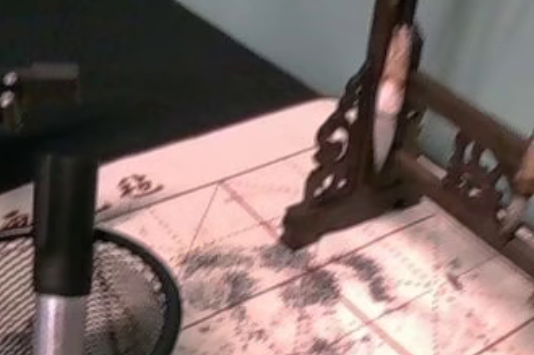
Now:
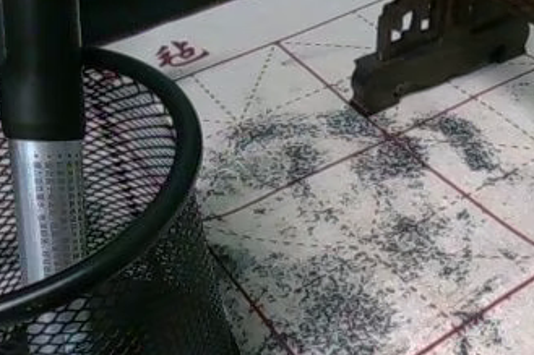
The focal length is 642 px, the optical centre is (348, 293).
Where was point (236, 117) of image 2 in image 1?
[185, 246]
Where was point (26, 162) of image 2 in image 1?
[48, 311]
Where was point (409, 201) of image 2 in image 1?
[324, 325]
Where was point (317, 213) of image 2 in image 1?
[251, 332]
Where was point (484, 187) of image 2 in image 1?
[383, 316]
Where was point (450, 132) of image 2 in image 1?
[359, 268]
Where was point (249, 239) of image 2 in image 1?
[195, 352]
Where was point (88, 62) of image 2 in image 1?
[96, 237]
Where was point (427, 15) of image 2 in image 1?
[344, 176]
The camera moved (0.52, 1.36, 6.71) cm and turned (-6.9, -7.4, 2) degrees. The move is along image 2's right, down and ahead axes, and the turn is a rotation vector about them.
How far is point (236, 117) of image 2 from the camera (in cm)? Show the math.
Match in image 1: (185, 246)
Lens distortion: small
Corrected for the turn = (185, 246) rotated by (6.9, 7.4, -2) degrees = (266, 173)
Disparity in y = 173 - 117 = 56 px
Pixels from centre = 173 - 293 = -120 px
Depth = (focal length · move down - pixels from centre · move ahead) / disparity = (642 · 1.36 - (-120) · 6.71) / 56 = (873.12 - (-805.2)) / 56 = 1678.32 / 56 = 30.0 cm
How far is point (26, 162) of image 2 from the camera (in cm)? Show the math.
Match in image 1: (48, 311)
Lens distortion: small
Corrected for the turn = (48, 311) rotated by (6.9, 7.4, -2) degrees = (143, 243)
Disparity in x = 143 - 26 = 117 px
Pixels from centre = 143 - 348 = -205 px
Depth = (focal length · move right - pixels from centre · move ahead) / disparity = (642 · 0.52 - (-205) · 6.71) / 117 = (333.84 - (-1375.55)) / 117 = 1709.39 / 117 = 14.6 cm
